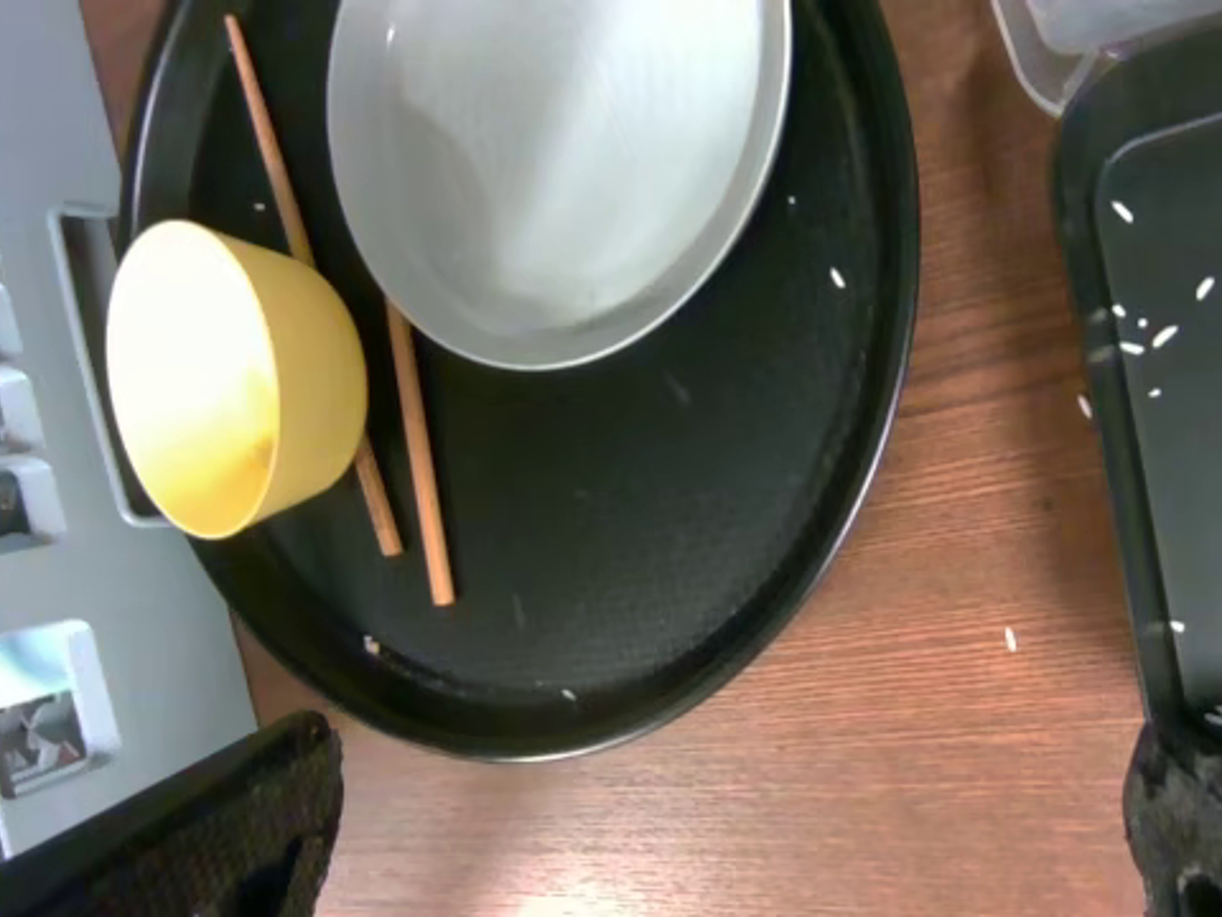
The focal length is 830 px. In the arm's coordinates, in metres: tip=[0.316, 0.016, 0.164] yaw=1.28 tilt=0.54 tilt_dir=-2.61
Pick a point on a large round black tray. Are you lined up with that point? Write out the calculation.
Large round black tray: at (653, 472)
Spot straight below the gripper: (957, 534)
Gap right in the image: about -0.104 m
Gap up in the image: about 0.015 m
Image right, in the arm's axes = (cos(yaw), sin(yaw)) = (cos(1.28), sin(1.28)) = (0.287, 0.958)
Image up, in the arm's axes = (-sin(yaw), cos(yaw)) = (-0.958, 0.287)
Move = gap right * image right + gap up * image up = -0.104 * (0.287, 0.958) + 0.015 * (-0.958, 0.287) = (-0.044, -0.095) m
New position = tip + move = (0.316, 0.016) + (-0.044, -0.095) = (0.272, -0.079) m
Distance to move = sqrt((-0.044)^2 + (-0.095)^2) = 0.105 m
Lined up (within 0.02 m)? 0.105 >= 0.02, so no
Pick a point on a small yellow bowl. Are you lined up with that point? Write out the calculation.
Small yellow bowl: at (235, 352)
Spot straight below the gripper: (957, 534)
Gap right in the image: about -0.308 m
Gap up in the image: about 0.060 m
Image right, in the arm's axes = (cos(yaw), sin(yaw)) = (cos(1.28), sin(1.28)) = (0.287, 0.958)
Image up, in the arm's axes = (-sin(yaw), cos(yaw)) = (-0.958, 0.287)
Move = gap right * image right + gap up * image up = -0.308 * (0.287, 0.958) + 0.060 * (-0.958, 0.287) = (-0.146, -0.278) m
New position = tip + move = (0.316, 0.016) + (-0.146, -0.278) = (0.170, -0.262) m
Distance to move = sqrt((-0.146)^2 + (-0.278)^2) = 0.314 m
Lined up (within 0.02 m)? 0.314 >= 0.02, so no
